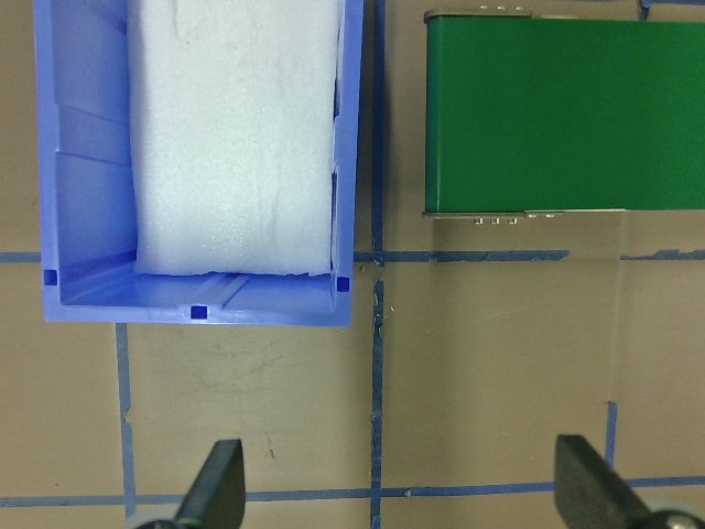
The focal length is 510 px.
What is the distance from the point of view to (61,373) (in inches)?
18.73

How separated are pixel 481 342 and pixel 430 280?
0.080 m

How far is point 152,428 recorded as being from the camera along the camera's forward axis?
1.600 feet

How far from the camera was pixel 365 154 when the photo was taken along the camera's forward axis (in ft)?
1.537

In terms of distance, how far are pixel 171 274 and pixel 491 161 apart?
283mm

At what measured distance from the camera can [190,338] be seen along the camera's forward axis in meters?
0.479

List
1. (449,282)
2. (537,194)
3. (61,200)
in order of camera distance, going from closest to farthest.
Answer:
(61,200) → (537,194) → (449,282)

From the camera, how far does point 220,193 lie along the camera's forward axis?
0.433 metres

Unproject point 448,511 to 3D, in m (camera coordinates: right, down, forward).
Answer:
(0.095, 0.249, 0.518)

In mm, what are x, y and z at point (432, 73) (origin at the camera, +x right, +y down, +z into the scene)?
(60, -151, 399)

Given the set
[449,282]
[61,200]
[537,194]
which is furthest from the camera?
[449,282]

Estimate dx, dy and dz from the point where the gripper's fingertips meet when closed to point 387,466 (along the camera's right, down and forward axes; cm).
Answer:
(1.9, 14.1, 34.7)

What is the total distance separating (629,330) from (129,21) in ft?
1.751

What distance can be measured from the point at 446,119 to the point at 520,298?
0.196 metres

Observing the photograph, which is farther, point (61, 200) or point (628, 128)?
point (628, 128)

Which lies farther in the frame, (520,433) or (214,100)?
(520,433)

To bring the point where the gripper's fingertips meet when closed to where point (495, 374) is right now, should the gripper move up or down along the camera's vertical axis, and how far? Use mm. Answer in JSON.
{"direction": "down", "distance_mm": 48}

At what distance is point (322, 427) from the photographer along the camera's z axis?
0.498m

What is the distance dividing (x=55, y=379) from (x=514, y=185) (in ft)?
1.466

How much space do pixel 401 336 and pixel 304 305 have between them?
0.161 metres

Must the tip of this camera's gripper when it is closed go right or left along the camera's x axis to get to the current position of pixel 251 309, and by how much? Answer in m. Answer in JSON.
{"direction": "left", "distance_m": 0.082}

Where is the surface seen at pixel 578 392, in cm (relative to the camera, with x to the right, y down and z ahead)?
(22.3, 12.6, 51.1)

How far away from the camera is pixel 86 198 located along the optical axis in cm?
36.2

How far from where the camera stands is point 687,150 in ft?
1.367

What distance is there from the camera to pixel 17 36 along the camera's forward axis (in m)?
0.438

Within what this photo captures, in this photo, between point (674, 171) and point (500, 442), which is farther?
point (500, 442)

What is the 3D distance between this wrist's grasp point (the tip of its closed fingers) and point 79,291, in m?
0.285
